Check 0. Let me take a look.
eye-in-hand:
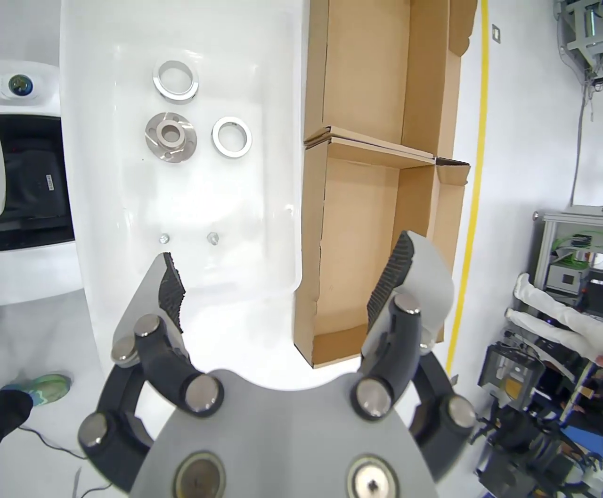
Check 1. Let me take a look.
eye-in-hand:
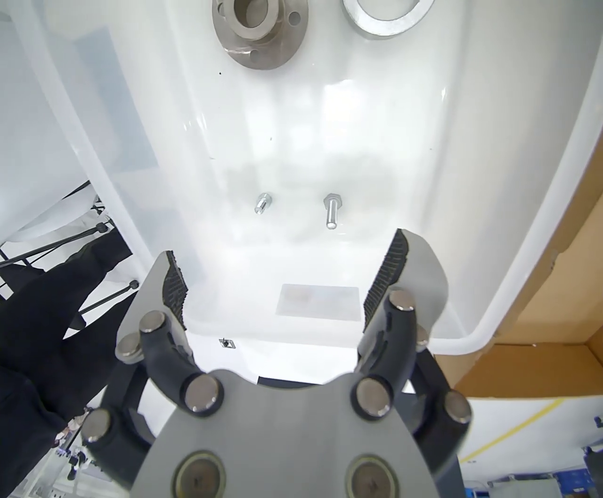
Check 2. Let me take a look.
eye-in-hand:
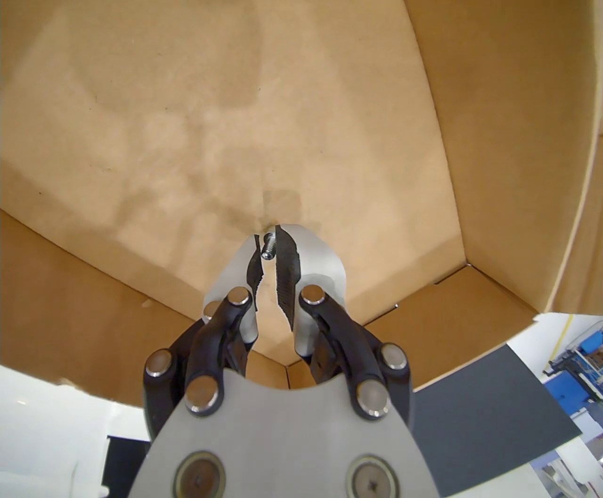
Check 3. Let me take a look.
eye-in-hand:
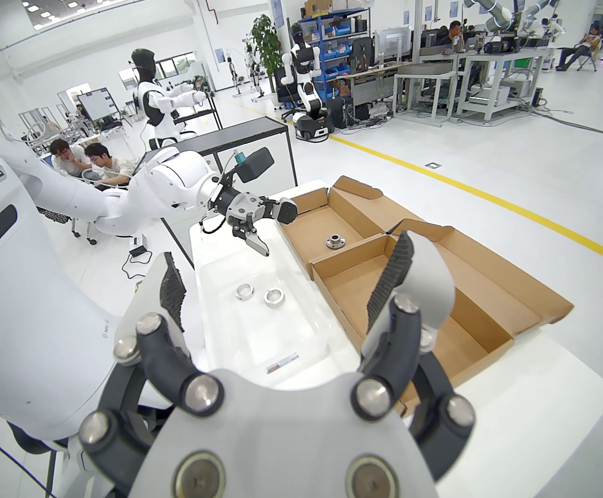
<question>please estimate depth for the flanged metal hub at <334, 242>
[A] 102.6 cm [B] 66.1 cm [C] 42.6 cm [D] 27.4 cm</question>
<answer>[B] 66.1 cm</answer>
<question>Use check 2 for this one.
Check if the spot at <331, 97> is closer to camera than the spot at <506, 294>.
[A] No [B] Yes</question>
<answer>[B] Yes</answer>
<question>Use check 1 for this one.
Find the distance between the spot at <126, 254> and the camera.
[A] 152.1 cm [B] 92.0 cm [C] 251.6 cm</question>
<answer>[B] 92.0 cm</answer>
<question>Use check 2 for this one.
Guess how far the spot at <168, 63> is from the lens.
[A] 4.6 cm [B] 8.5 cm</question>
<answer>[B] 8.5 cm</answer>
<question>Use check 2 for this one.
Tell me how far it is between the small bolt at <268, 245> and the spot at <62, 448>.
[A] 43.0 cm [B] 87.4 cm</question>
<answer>[A] 43.0 cm</answer>
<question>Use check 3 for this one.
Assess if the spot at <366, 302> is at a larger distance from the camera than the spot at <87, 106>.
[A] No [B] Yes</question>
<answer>[A] No</answer>
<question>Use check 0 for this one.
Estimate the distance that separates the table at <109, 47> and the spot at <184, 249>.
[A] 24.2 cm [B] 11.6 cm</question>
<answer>[A] 24.2 cm</answer>
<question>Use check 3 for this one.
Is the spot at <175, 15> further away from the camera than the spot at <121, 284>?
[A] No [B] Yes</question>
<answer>[B] Yes</answer>
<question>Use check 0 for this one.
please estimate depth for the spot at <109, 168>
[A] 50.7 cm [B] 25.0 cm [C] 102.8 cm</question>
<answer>[B] 25.0 cm</answer>
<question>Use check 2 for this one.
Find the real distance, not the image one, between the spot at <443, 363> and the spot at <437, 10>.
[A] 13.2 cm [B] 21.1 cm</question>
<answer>[B] 21.1 cm</answer>
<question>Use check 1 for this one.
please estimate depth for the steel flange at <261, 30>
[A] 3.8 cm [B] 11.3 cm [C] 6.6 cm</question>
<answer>[B] 11.3 cm</answer>
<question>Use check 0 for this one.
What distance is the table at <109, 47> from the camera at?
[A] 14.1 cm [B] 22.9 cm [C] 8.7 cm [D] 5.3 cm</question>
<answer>[B] 22.9 cm</answer>
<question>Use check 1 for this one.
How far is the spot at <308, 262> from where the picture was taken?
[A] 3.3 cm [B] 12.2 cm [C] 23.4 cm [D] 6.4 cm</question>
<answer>[C] 23.4 cm</answer>
